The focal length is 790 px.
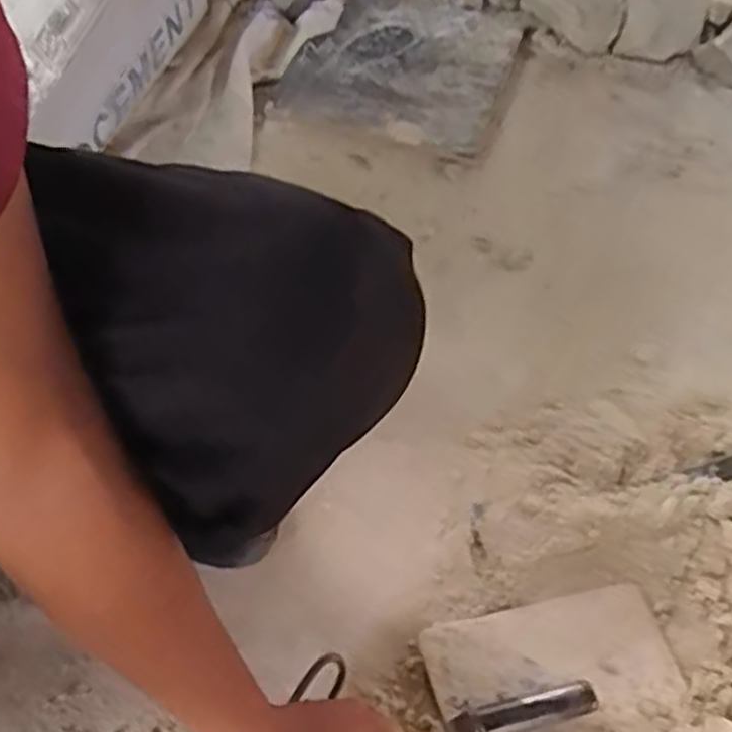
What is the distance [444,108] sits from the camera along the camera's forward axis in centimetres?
92.5

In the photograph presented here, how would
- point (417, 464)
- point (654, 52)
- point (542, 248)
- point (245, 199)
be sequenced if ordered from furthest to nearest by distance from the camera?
point (654, 52), point (542, 248), point (417, 464), point (245, 199)

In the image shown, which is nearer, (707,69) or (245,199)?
(245,199)

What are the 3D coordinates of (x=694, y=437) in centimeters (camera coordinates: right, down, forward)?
(29.9, 6.8, 75.8)

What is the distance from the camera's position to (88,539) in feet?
1.051

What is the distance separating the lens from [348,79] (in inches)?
36.75

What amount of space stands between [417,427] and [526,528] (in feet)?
0.431

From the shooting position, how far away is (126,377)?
0.315 metres

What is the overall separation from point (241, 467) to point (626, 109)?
0.812 m

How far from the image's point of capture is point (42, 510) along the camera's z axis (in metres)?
0.308

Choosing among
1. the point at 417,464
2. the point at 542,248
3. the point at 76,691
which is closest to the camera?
the point at 76,691

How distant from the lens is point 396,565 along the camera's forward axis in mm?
675

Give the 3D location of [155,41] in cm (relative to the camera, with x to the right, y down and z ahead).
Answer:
(-23.0, -35.0, 87.7)

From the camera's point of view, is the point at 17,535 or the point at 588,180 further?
the point at 588,180

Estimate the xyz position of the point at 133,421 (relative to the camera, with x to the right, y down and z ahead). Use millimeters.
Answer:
(-98, 23, 325)

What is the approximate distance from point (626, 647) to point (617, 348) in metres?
0.292

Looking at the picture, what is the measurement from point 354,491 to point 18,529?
1.361ft

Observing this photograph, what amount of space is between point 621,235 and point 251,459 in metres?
0.686

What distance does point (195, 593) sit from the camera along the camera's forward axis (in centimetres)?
38.0

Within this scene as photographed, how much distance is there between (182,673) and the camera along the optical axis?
1.217 feet

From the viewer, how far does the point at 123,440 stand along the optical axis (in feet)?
1.078

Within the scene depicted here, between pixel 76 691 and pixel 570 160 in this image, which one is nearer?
pixel 76 691

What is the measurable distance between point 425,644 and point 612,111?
656 mm
